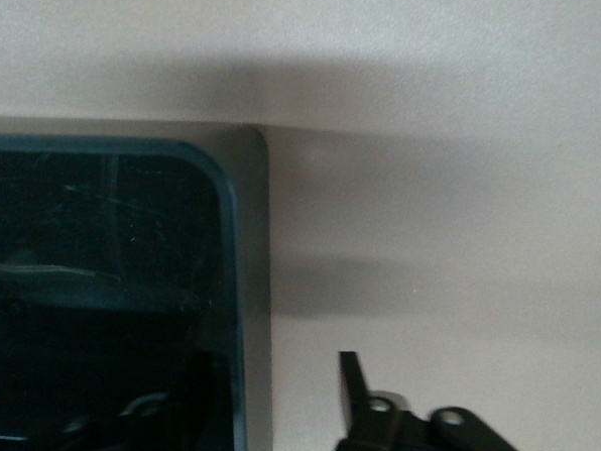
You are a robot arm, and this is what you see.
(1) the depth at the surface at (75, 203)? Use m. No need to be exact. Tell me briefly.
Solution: From the viewpoint of this photo, the surface at (75, 203) is 0.18 m away.
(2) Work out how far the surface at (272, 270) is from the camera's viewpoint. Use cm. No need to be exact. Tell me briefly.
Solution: The distance from the camera to the surface at (272, 270) is 20 cm.
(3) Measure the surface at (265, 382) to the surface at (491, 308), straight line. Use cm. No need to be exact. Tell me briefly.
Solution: Straight-line distance, the surface at (265, 382) to the surface at (491, 308): 12 cm.
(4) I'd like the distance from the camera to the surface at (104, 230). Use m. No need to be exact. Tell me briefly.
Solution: In this image, the depth of the surface at (104, 230) is roughly 0.18 m.
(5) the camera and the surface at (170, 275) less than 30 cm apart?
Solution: Yes
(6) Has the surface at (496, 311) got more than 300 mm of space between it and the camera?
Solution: No
